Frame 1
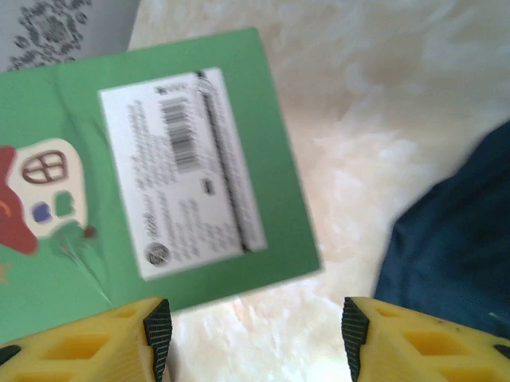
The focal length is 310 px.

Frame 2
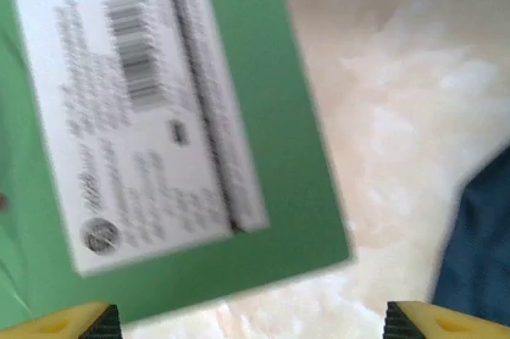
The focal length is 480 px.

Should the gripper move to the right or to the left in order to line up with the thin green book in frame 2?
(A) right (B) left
(B)
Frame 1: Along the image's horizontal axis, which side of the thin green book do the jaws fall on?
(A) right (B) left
(A)
